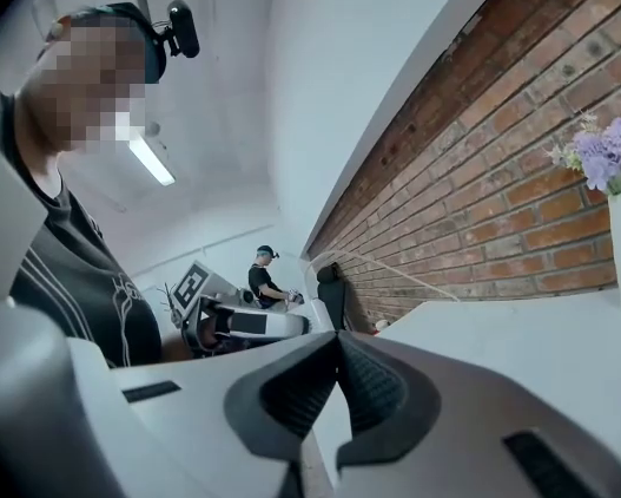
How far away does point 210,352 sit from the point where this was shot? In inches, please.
Roughly 7.0 inches.

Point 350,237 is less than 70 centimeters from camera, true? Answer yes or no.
No.

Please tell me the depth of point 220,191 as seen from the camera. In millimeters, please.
Roughly 3060 millimeters.

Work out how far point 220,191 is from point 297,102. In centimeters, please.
Roughly 261.8 centimeters.

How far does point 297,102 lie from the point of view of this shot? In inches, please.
Roughly 37.5 inches.

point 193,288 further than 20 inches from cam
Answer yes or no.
No.

